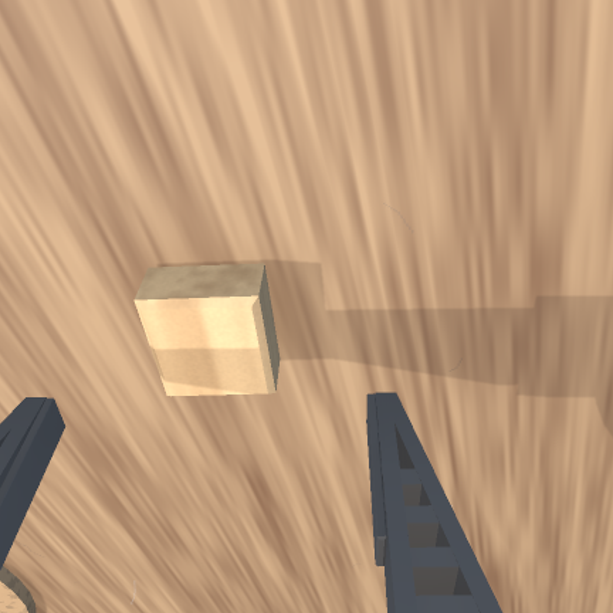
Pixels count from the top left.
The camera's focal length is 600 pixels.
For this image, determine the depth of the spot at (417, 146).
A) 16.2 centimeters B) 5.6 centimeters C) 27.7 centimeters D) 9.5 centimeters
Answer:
D
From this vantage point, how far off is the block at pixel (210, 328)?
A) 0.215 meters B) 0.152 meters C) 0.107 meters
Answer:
C
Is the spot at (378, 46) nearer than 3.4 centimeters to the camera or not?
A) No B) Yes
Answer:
A
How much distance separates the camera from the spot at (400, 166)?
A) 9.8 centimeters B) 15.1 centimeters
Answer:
A
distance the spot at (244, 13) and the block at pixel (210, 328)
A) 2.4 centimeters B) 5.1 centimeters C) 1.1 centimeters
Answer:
B
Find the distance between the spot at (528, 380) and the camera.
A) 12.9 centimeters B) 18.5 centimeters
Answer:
A
